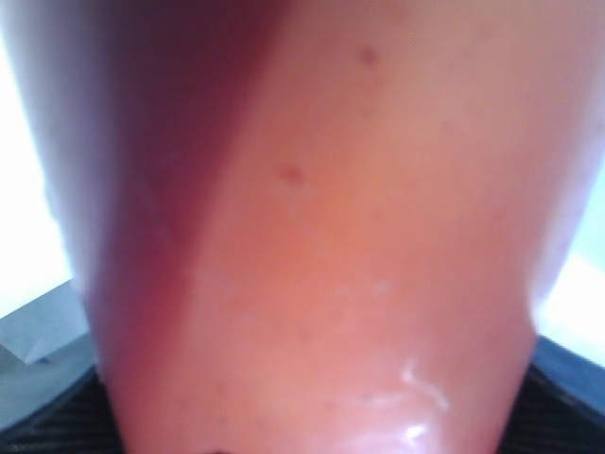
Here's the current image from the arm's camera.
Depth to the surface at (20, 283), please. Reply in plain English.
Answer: I'd estimate 53.2cm.
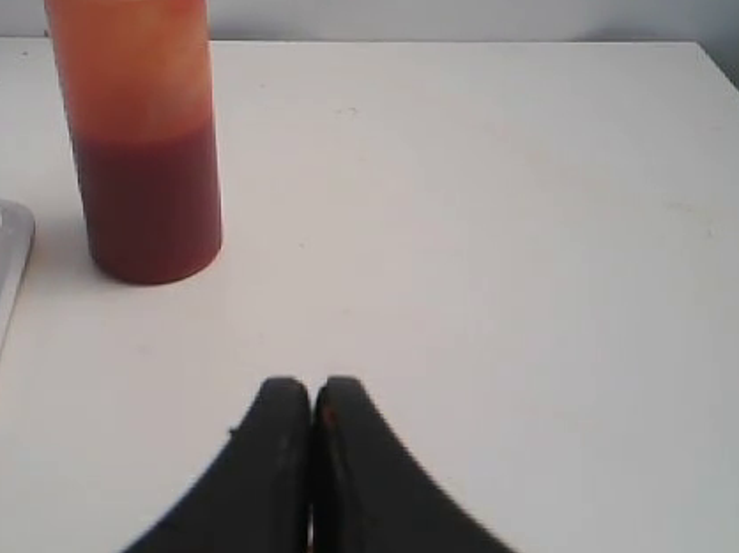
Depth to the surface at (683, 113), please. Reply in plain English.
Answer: I'd estimate 67.0cm.
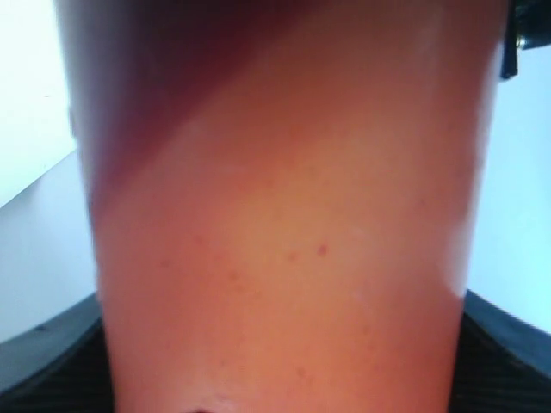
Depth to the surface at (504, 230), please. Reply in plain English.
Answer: I'd estimate 44.4cm.
